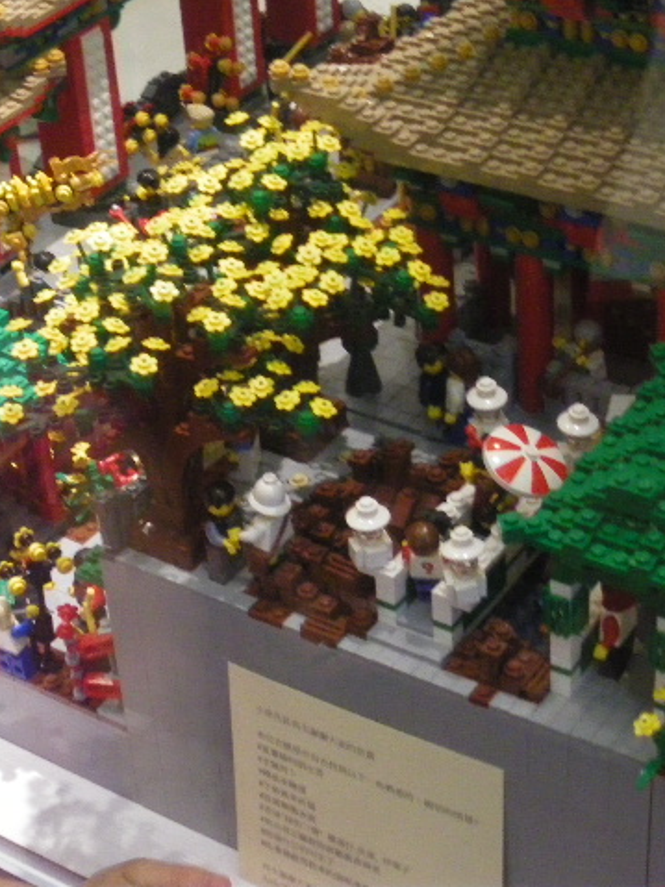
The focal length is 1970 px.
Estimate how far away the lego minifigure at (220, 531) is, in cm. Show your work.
Edges: (224, 479), (221, 582)
Real size ≈ 3.9 cm
Size in pixels = sqrt((224 - 221)^2 + (582 - 479)^2) = 103 px
Depth = focal length * real size / size in pixels = 1970 * 3.9 / 103 = 74.6 cm
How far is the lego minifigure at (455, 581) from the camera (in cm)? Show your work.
Edges: (466, 526), (447, 627)
Real size ≈ 3.7 cm
Size in pixels = sqrt((466 - 447)^2 + (627 - 526)^2) = 103 px
Depth = focal length * real size / size in pixels = 1970 * 3.7 / 103 = 70.8 cm
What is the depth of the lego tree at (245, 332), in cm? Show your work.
Edges: (145, 546), (443, 277)
Real size ≈ 15.8 cm
Size in pixels = sqrt((443 - 145)^2 + (546 - 277)^2) = 401 px
Depth = focal length * real size / size in pixels = 1970 * 15.8 / 401 = 77.6 cm
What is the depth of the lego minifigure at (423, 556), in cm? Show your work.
Edges: (421, 516), (421, 596)
Real size ≈ 3.0 cm
Size in pixels = 596 - 516 = 80 px
Depth = focal length * real size / size in pixels = 1970 * 3.0 / 80 = 73.9 cm
